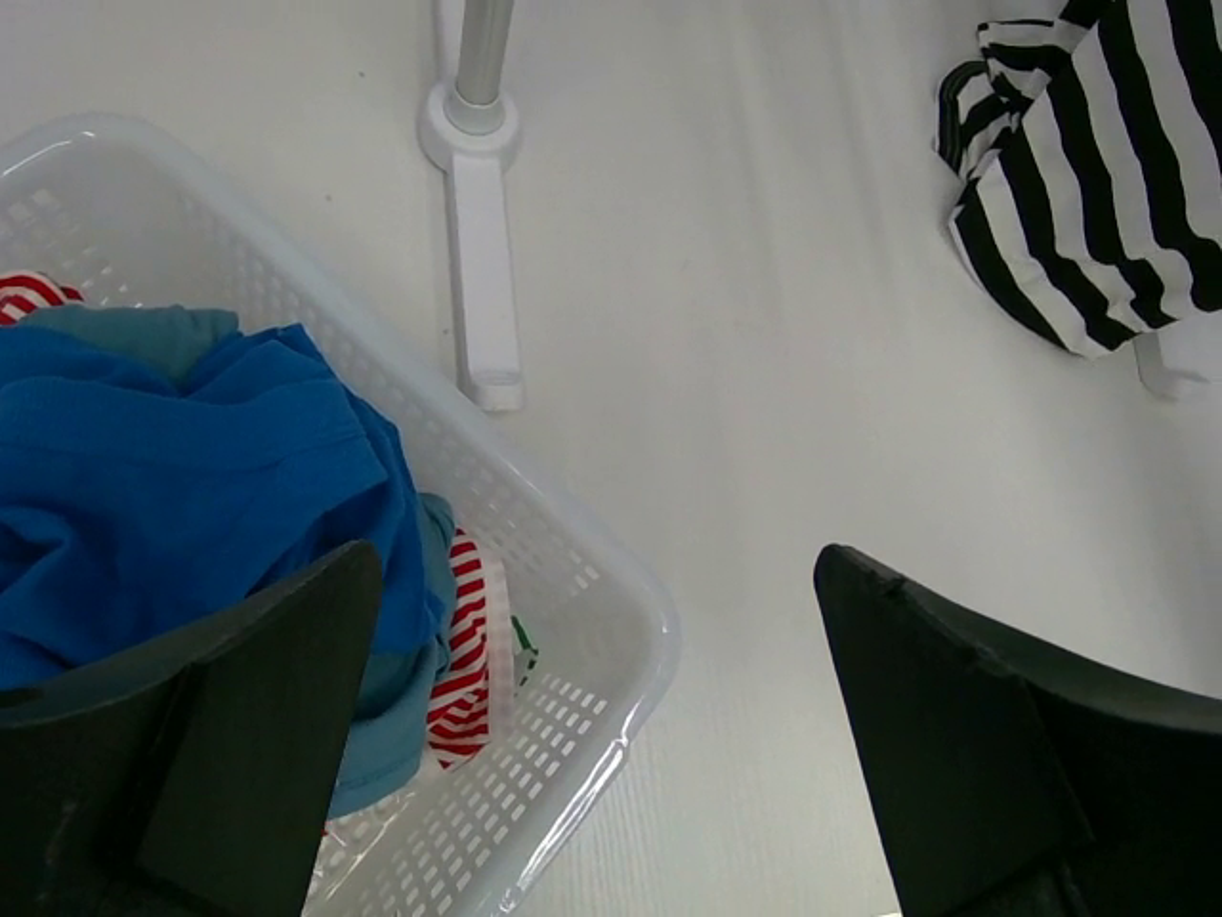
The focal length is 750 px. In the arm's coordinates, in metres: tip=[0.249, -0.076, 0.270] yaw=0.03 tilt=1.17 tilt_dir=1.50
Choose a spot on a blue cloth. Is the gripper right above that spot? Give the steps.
Blue cloth: at (159, 501)
Spot straight below the gripper: (498, 635)
Error right in the picture ≈ -0.121 m
Error up in the picture ≈ 0.032 m
Picture right, in the arm's axes = (cos(yaw), sin(yaw)) = (cos(0.03), sin(0.03)) = (1.000, 0.030)
Picture up, in the arm's axes = (-sin(yaw), cos(yaw)) = (-0.030, 1.000)
Move = error right * picture right + error up * picture up = -0.121 * (1.000, 0.030) + 0.032 * (-0.030, 1.000) = (-0.122, 0.028) m
Goal = tip + move = (0.249, -0.076) + (-0.122, 0.028) = (0.127, -0.048) m
Distance to move = sqrt((-0.122)^2 + 0.028^2) = 0.125 m
Lined up (within 0.02 m)? 0.125 >= 0.02, so no
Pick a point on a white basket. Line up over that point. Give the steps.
White basket: at (107, 209)
Spot straight below the gripper: (498, 635)
Error right in the picture ≈ -0.186 m
Error up in the picture ≈ 0.175 m
Picture right, in the arm's axes = (cos(yaw), sin(yaw)) = (cos(0.03), sin(0.03)) = (1.000, 0.030)
Picture up, in the arm's axes = (-sin(yaw), cos(yaw)) = (-0.030, 1.000)
Move = error right * picture right + error up * picture up = -0.186 * (1.000, 0.030) + 0.175 * (-0.030, 1.000) = (-0.191, 0.169) m
Goal = tip + move = (0.249, -0.076) + (-0.191, 0.169) = (0.058, 0.093) m
Distance to move = sqrt((-0.191)^2 + 0.169^2) = 0.255 m
Lined up already (within 0.02 m)? 0.255 >= 0.02, so no
